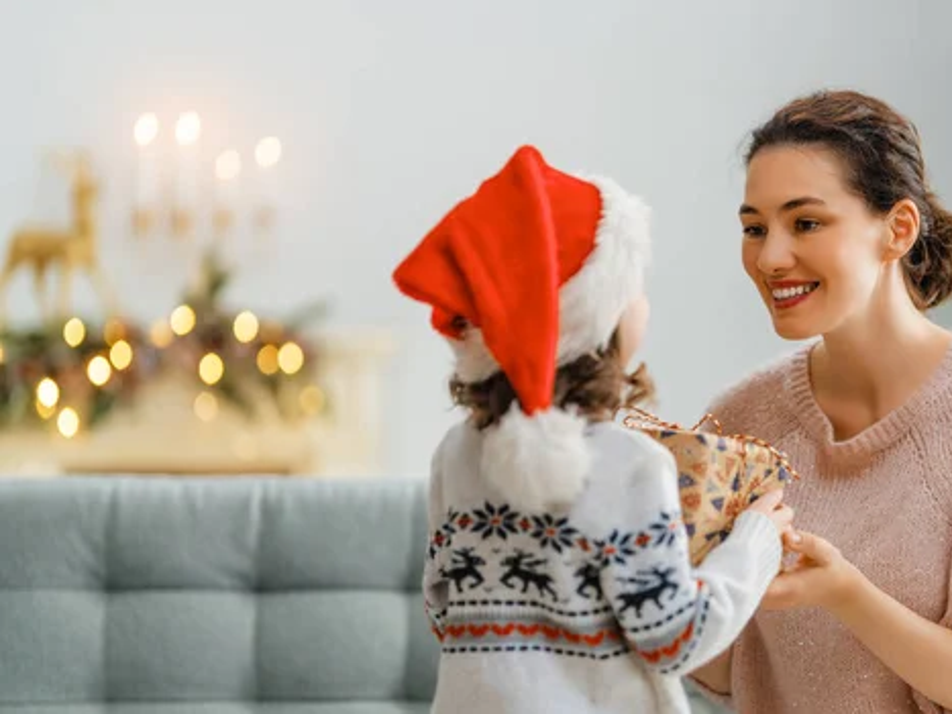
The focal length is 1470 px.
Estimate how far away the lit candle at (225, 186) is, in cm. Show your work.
Endpoints: (228, 149), (225, 232)
Physical size ≈ 33.9 cm
Apparent size = √((228 - 225)² + (232 - 149)²) = 83 px
Depth = focal length × physical size / apparent size = 1470 × 33.9 / 83 = 600.4 cm
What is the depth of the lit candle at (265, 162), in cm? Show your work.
Endpoints: (271, 136), (259, 228)
Physical size ≈ 38.1 cm
Apparent size = √((271 - 259)² + (228 - 136)²) = 93 px
Depth = focal length × physical size / apparent size = 1470 × 38.1 / 93 = 602.2 cm
